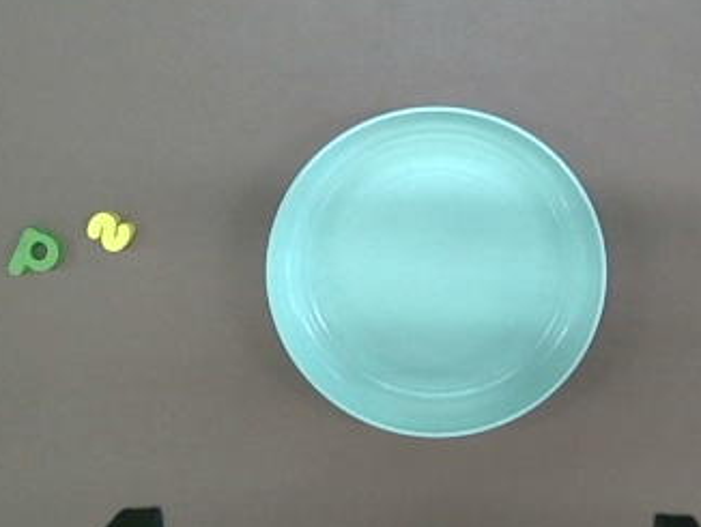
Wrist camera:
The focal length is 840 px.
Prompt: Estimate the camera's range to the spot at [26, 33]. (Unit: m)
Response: ~0.510 metres

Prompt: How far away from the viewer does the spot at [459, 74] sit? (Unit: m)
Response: ~0.481 metres

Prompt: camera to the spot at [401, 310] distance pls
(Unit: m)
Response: ~0.512 metres

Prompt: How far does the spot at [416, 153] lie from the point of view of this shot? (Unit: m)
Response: ~0.489 metres

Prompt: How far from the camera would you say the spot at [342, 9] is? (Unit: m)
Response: ~0.482 metres

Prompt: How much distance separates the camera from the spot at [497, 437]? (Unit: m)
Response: ~0.528 metres

